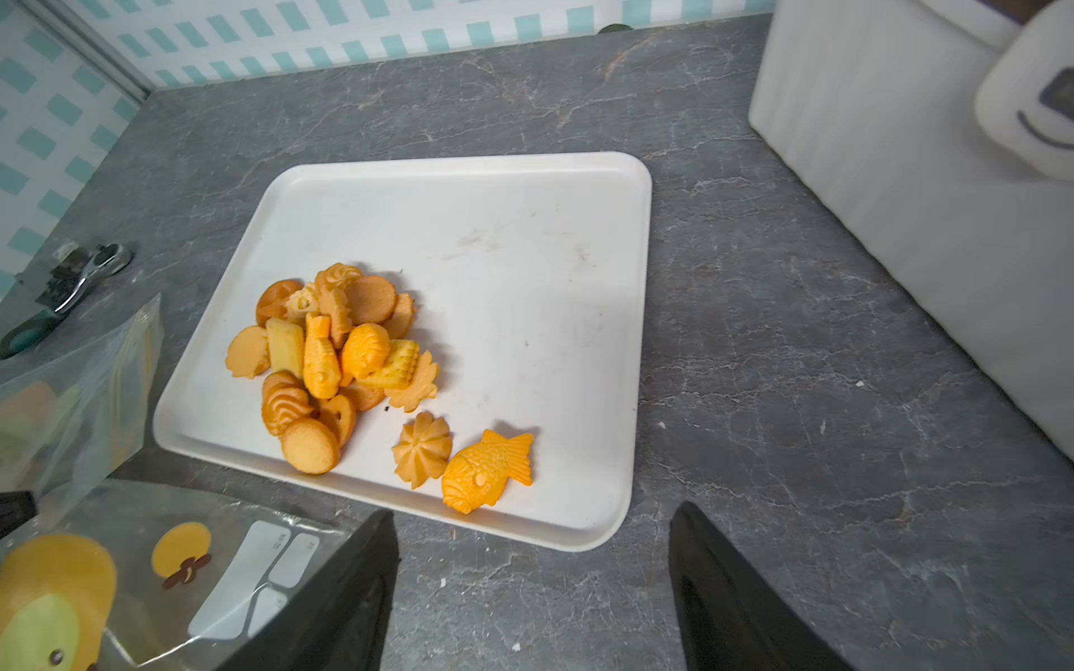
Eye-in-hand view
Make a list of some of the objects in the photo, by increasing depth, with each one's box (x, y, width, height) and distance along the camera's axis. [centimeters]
1. orange fish-shaped cookie: [441, 430, 93, 84]; 23.2 cm
2. round brown cookie: [281, 417, 59, 57]; 25.7 cm
3. yellow corn-shaped cookie: [359, 339, 61, 50]; 26.3 cm
4. yellow corn-shaped cookie: [303, 315, 38, 84]; 26.4 cm
5. white tray: [153, 153, 498, 398]; 29.7 cm
6. round brown cookie: [342, 276, 55, 48]; 30.2 cm

